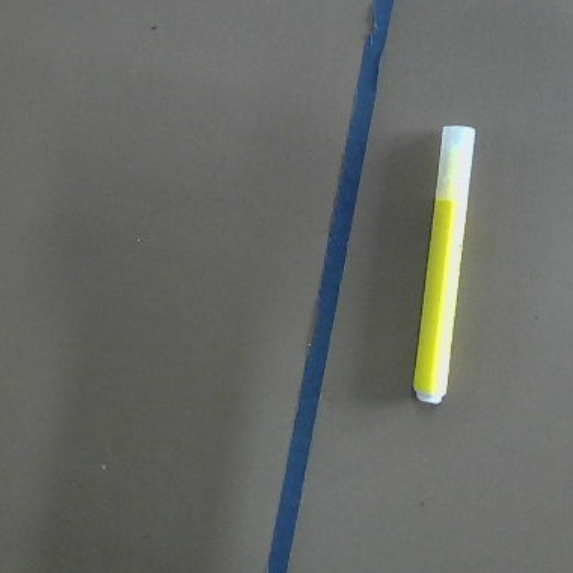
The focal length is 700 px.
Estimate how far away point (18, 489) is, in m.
0.35
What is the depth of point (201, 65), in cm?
34.5
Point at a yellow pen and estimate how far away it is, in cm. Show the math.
Location: (433, 362)
Edge pixels: (428, 401), (459, 127)
Apparent size = √((459 - 428)² + (401 - 127)²) = 276 px
True size ≈ 13.1 cm
Distance = focal length × true size / apparent size = 700 × 13.1 / 276 = 33.2 cm
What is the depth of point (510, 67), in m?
0.34
